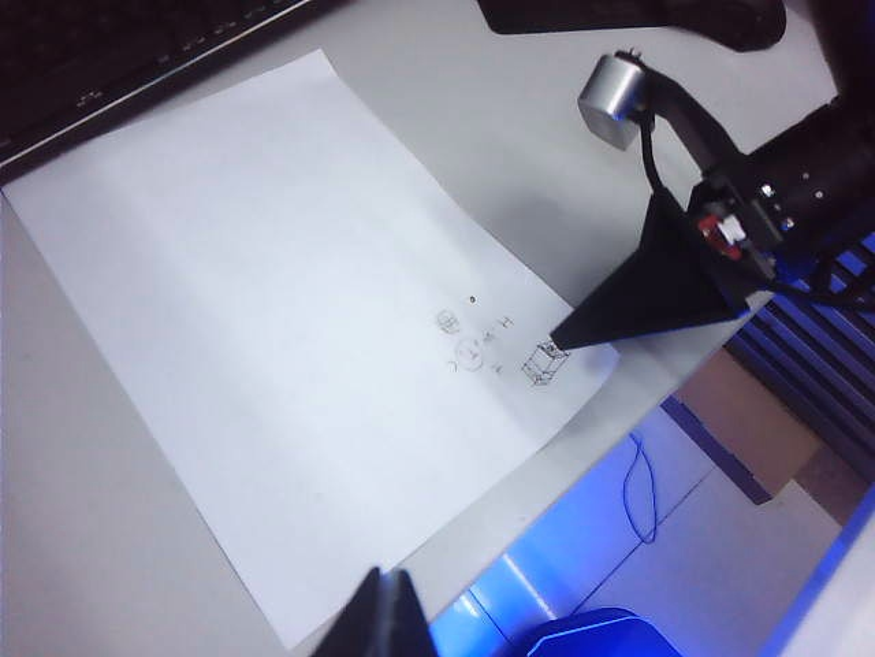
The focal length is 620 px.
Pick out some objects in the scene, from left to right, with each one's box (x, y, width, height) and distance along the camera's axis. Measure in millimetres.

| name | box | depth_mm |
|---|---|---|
| black keyboard | [0, 0, 338, 182] | 331 |
| white paper sheet | [5, 53, 612, 593] | 315 |

